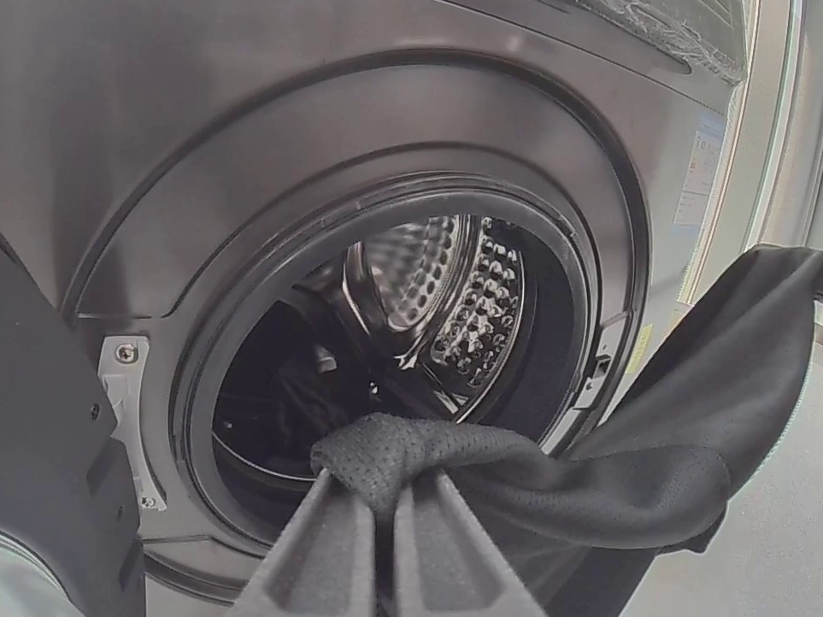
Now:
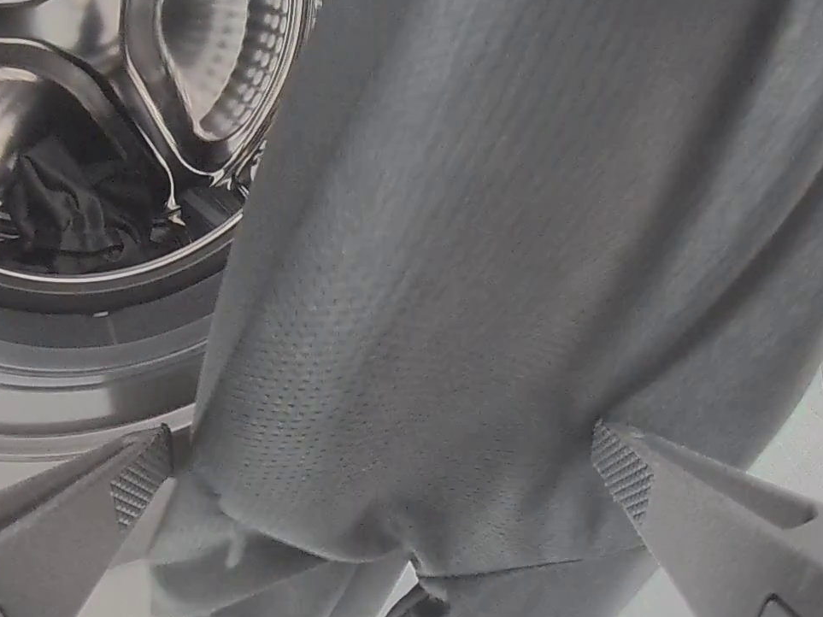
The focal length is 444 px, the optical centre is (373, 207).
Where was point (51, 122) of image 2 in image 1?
[283, 333]
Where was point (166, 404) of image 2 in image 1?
hidden
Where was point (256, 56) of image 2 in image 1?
[436, 262]
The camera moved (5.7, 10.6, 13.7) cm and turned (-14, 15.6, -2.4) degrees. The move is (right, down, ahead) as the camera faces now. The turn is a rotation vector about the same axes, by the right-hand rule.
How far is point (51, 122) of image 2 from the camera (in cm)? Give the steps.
Same point in image 1: (283, 333)
Lens distortion: too large to triangulate
Estimated depth: about 38.3 cm
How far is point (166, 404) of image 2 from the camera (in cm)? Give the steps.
Same point in image 1: hidden, so can't triangulate
Estimated depth: about 27.5 cm
